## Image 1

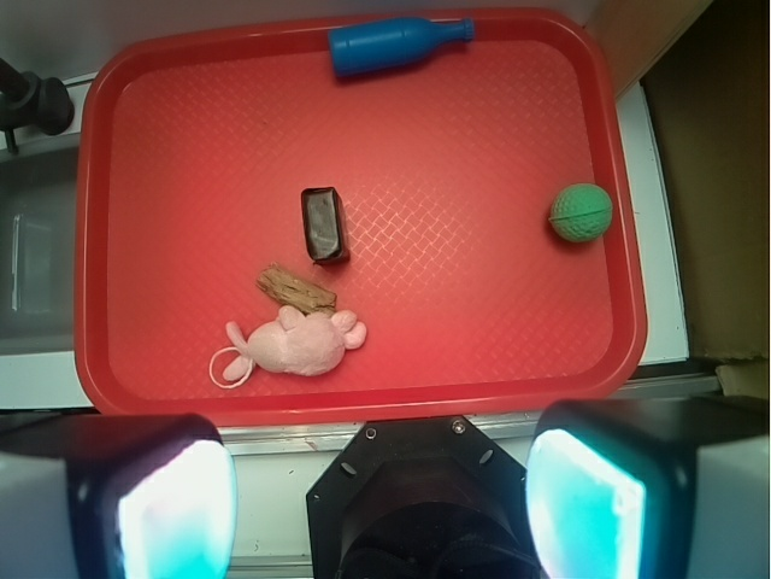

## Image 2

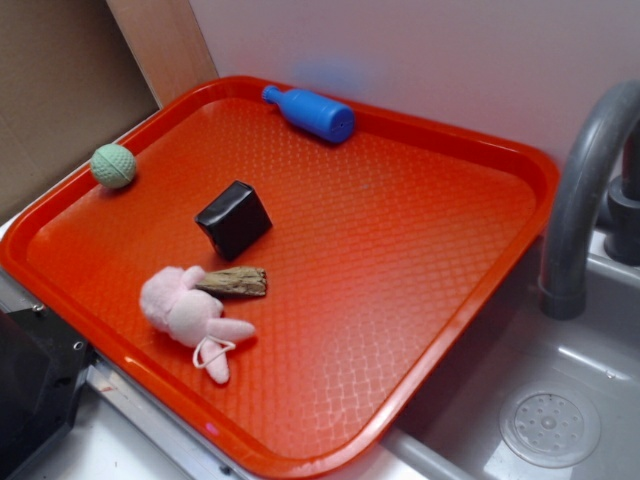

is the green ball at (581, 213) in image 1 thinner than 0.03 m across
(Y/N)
N

